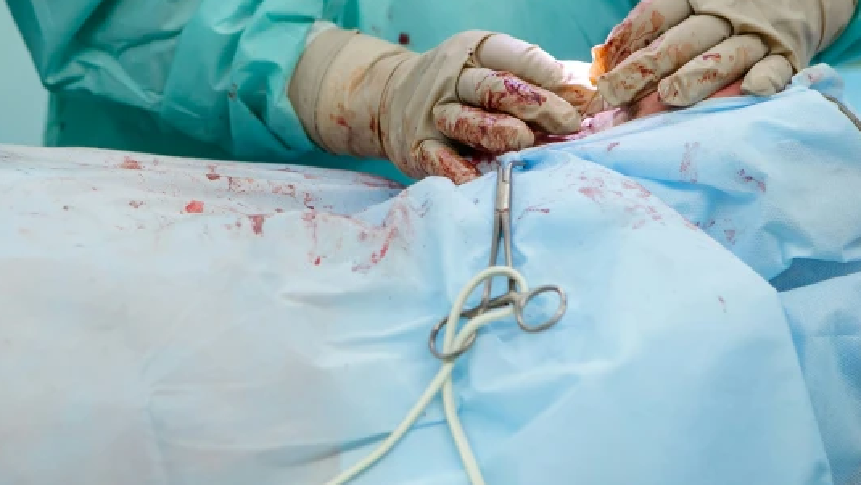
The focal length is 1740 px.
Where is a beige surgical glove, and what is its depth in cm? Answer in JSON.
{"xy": [427, 99], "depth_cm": 113.1}
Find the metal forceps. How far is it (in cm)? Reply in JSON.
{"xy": [512, 289], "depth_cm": 95.3}
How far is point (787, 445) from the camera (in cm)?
88.6
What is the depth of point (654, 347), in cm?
89.2
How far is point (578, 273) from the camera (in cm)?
95.1
